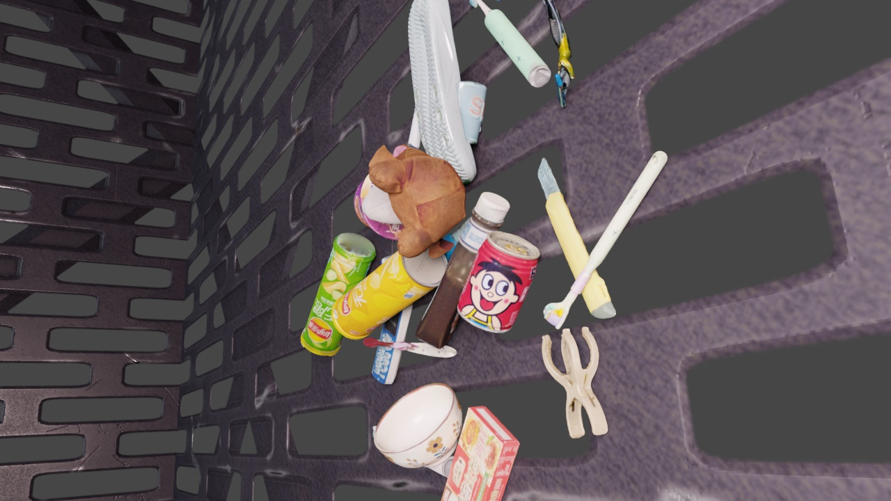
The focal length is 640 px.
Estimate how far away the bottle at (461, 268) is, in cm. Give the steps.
Edges: (496, 194), (427, 344)
True size across the line of sight ≈ 19.5 cm
Size in pixels = √((496 − 427)² + (344 − 194)²) = 165 px
Distance = focal length × true size ÷ size in pixels = 640 × 19.5 ÷ 165 = 75.6 cm
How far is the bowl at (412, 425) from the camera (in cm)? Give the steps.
Edges: (372, 427), (461, 427)
True size across the line of sight ≈ 10.9 cm
Size in pixels = 461 − 372 = 89 px
Distance = focal length × true size ÷ size in pixels = 640 × 10.9 ÷ 89 = 78.4 cm
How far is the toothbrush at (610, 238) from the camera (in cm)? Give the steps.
Edges: (660, 150), (549, 323)
True size across the line of sight ≈ 18.8 cm
Size in pixels = √((660 − 549)² + (323 − 150)²) = 206 px
Distance = focal length × true size ÷ size in pixels = 640 × 18.8 ÷ 206 = 58.4 cm
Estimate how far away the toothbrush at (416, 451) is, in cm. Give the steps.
Edges: (372, 435), (459, 435)
True size across the line of sight ≈ 11.8 cm
Size in pixels = 459 − 372 = 87 px
Distance = focal length × true size ÷ size in pixels = 640 × 11.8 ÷ 87 = 86.8 cm
